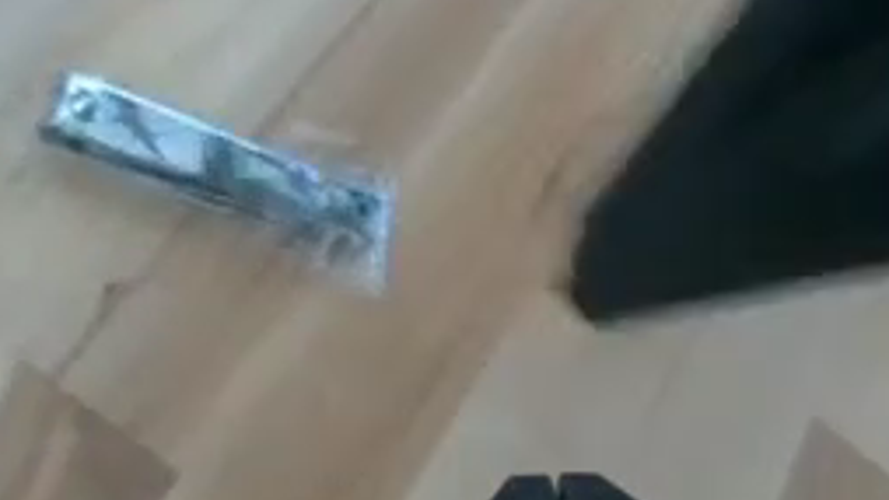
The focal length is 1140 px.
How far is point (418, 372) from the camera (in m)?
0.270
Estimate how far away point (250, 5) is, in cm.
28.5
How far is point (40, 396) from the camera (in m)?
0.232
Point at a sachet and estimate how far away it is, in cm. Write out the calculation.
Pixel: (218, 176)
Edge pixels: (58, 88), (388, 241)
Span in pixels = √((388 - 58)² + (241 - 88)²) = 364 px
Physical span ≈ 8.3 cm
Distance = focal length × physical span / span in pixels = 1140 × 8.3 / 364 = 26.0 cm
